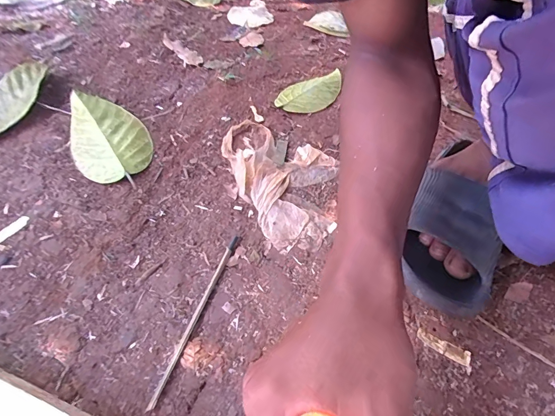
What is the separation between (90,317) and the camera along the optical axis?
0.401 metres

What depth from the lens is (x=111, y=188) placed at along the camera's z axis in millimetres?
493

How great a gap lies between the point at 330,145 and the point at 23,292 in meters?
0.423

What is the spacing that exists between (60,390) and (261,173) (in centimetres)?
32.1

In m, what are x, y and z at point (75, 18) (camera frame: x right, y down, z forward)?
(-0.457, -0.430, 0.836)

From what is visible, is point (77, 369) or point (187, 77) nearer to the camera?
point (77, 369)

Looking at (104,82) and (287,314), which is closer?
(287,314)

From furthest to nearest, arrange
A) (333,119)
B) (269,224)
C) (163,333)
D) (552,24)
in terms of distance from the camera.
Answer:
(333,119)
(269,224)
(163,333)
(552,24)

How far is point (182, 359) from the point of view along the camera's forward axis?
1.218 ft

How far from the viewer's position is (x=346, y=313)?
192 mm

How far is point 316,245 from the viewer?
1.394ft

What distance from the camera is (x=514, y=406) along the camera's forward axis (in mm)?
338

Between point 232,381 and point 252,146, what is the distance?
30.1 centimetres

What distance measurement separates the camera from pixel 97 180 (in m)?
0.497

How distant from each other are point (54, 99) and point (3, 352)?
0.402 metres

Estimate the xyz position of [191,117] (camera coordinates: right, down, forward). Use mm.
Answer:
(-132, -139, 567)

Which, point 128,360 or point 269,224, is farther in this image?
point 269,224

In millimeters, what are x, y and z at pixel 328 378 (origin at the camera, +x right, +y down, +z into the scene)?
(23, 77, 168)

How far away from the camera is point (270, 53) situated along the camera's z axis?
2.450ft

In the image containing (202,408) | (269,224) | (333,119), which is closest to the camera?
(202,408)

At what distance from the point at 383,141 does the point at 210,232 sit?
25.1 cm

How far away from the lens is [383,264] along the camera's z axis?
8.33 inches

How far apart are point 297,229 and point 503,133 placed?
0.822 ft
